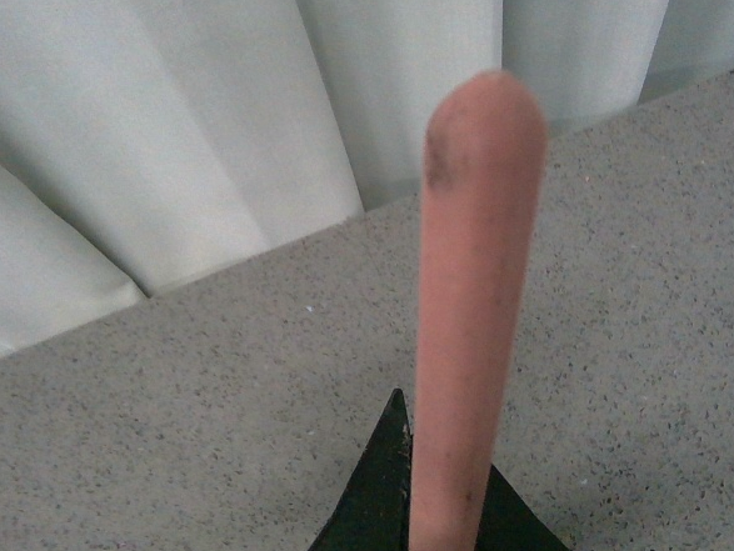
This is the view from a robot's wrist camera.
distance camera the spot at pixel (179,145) 10.5 in
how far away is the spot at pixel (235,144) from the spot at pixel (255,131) 0.5 in
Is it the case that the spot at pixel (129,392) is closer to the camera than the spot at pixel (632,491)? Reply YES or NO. NO
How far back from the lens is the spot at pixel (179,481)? 10.6 in
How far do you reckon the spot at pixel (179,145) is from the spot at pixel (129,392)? 6.2 in
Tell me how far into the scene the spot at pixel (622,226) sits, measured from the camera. 12.0 in
